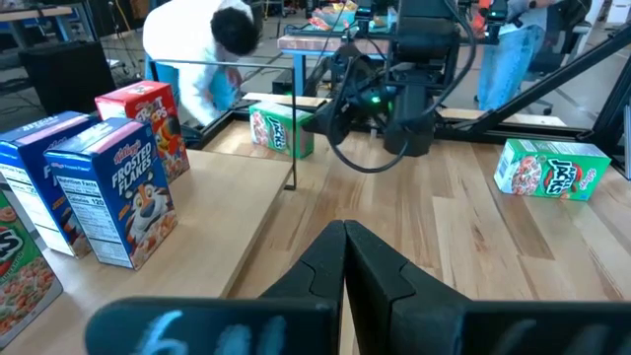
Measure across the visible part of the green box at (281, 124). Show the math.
Real size ≈ 8.2 cm
Endpoints: (275, 150), (287, 106)
Apparent size = √((287 - 275)² + (150 - 106)²) = 46 px
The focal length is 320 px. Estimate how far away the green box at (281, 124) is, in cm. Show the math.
Depth = focal length · real size / apparent size = 320 · 8.2 / 46 = 57.0 cm
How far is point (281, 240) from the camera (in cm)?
39.4
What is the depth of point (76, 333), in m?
0.24
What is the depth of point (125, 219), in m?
0.28
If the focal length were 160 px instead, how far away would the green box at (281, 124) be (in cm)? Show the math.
Depth = focal length · real size / apparent size = 160 · 8.2 / 46 = 28.5 cm
